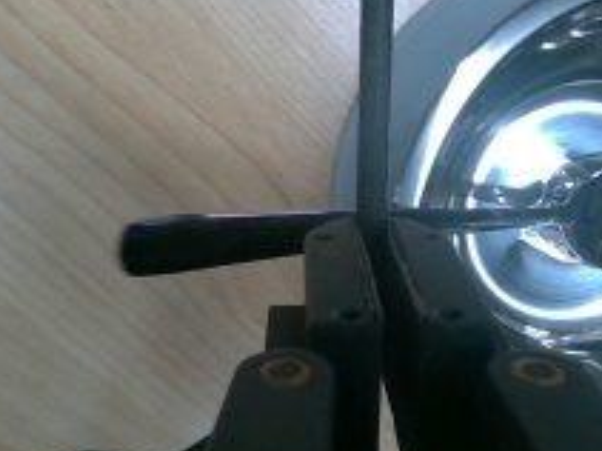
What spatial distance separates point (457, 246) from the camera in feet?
0.640

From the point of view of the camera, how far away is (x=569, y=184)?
0.604 ft

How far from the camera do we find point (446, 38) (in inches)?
7.16

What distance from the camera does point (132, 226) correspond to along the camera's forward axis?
9.9cm

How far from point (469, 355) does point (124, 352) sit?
5.95 inches

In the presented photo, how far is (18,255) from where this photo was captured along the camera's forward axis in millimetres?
193

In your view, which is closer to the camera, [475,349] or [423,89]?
[475,349]

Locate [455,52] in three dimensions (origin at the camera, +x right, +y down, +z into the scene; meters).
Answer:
(0.045, -0.051, 0.182)

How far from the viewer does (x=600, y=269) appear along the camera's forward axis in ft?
0.625

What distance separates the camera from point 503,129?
0.184m

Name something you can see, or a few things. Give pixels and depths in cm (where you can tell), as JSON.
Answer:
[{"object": "black-handled spoon", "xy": [209, 241], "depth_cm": 10.2}, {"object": "rod", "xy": [375, 52]}]

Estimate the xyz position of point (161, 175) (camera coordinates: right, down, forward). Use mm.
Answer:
(-43, -15, 191)

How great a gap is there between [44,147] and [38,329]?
0.191 feet

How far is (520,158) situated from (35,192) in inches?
5.81

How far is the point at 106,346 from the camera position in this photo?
0.201m

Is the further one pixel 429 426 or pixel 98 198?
pixel 98 198

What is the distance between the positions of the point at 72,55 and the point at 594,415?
0.168 meters
